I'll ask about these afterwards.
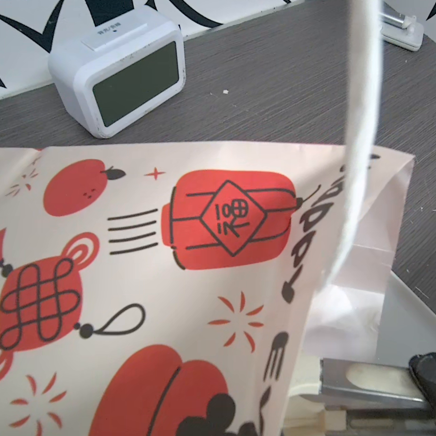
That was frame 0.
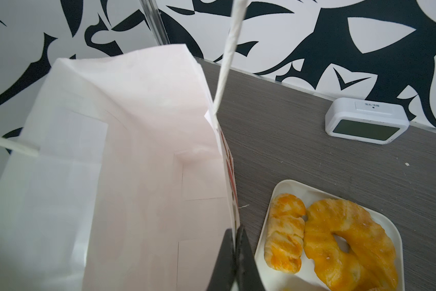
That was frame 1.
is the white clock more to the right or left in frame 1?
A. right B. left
A
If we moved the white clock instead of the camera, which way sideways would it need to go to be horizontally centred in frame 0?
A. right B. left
A
